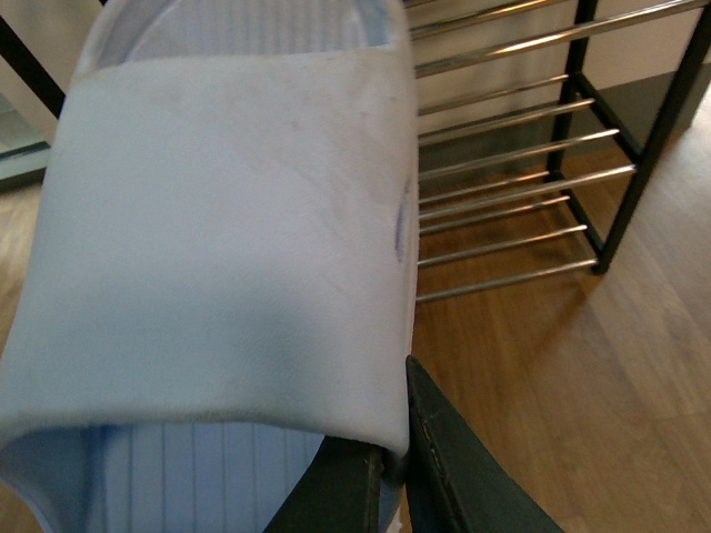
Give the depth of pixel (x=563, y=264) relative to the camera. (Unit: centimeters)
63.9 cm.
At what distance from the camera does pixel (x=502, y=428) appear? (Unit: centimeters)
51.4 cm.
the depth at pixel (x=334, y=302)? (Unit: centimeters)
7.2 cm.
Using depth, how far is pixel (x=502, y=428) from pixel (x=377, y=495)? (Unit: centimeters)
50.6 cm.
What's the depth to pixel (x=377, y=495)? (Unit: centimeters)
6.2 cm.
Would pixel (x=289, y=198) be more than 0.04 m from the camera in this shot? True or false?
True.
